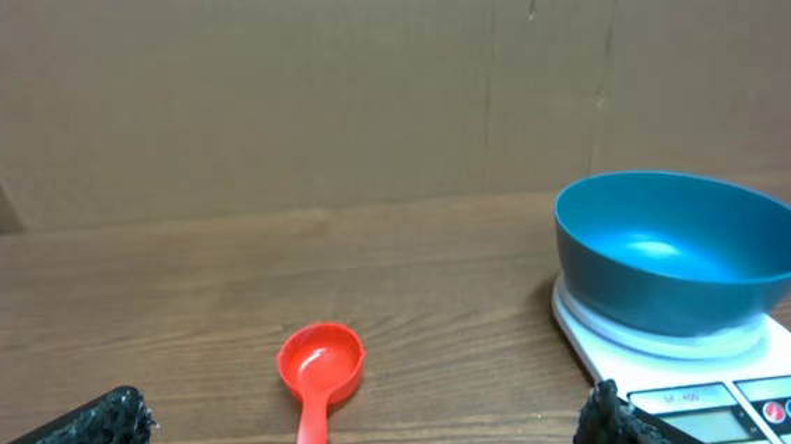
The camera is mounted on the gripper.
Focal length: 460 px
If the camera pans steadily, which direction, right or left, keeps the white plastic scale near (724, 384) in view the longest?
right

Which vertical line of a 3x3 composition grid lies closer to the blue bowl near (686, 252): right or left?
right

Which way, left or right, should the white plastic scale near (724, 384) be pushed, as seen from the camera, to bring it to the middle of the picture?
left

